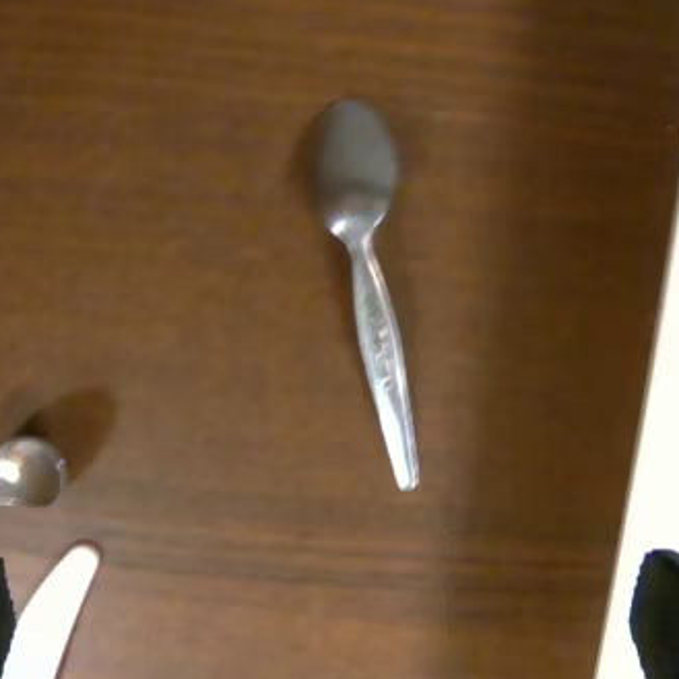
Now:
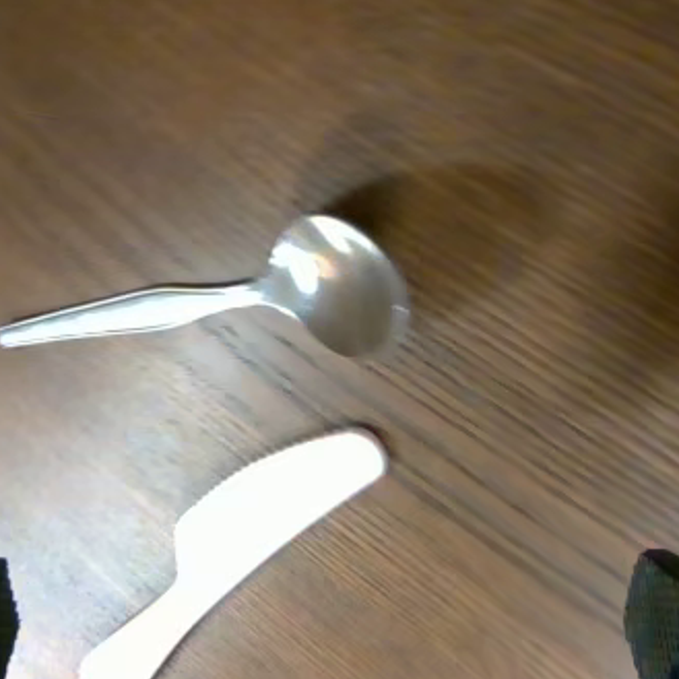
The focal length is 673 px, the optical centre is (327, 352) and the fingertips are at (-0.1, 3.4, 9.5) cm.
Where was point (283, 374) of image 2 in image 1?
[21, 541]
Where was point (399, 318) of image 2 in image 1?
[64, 477]
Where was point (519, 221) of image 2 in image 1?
[102, 408]
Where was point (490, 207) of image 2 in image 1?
[86, 407]
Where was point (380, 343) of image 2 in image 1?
[59, 493]
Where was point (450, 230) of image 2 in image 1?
[73, 424]
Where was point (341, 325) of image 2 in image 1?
[39, 491]
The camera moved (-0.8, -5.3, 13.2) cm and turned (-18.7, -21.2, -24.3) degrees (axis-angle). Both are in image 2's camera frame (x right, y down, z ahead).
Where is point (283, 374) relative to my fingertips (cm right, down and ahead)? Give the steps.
Same point in image 1: (21, 541)
Lens distortion: small
Corrected for the turn = (21, 541) rotated by (18.7, 21.2, 24.3) degrees = (286, 236)
Shift in y = 236 - 374 = -138 px
Pixels from centre = 236 - 352 = -116 px
Depth = (focal length * move down - pixels from centre * move ahead) / shift = (673 * (-5.3) - (-116) * 13.2) / (-138) = (-3566.9 - (-1531.2)) / (-138) = -2035.7 / (-138) = 14.8 cm
Right of the camera = (x - centre x) * depth / focal length = (283 - 327) * 14.8 / 673 = -1.0 cm
Down from the camera = (y - centre y) * depth / focal length = (374 - 352) * 14.8 / 673 = 0.5 cm
From the fingertips = (right, down, depth) - fingertips = (-1.0, 0.5, 14.8) - (-0.1, 3.4, 9.5) = (-0.9, -2.9, 5.3) cm
Between the fingers? no
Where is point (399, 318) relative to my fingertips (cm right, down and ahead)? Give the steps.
Same point in image 1: (64, 477)
Lens distortion: small
Corrected for the turn = (64, 477) rotated by (18.7, 21.2, 24.3) degrees = (338, 197)
Shift in y = 197 - 318 = -121 px
Pixels from centre = 197 - 352 = -155 px
Depth = (focal length * move down - pixels from centre * move ahead) / shift = (673 * (-5.3) - (-155) * 13.2) / (-121) = (-3566.9 - (-2046)) / (-121) = -1520.9 / (-121) = 12.6 cm
Right of the camera = (x - centre x) * depth / focal length = (399 - 327) * 12.6 / 673 = 1.3 cm
Down from the camera = (y - centre y) * depth / focal length = (318 - 352) * 12.6 / 673 = -0.6 cm
From the fingertips = (right, down, depth) - fingertips = (1.3, -0.6, 12.6) - (-0.1, 3.4, 9.5) = (1.4, -4.0, 3.1) cm
Between the fingers? no
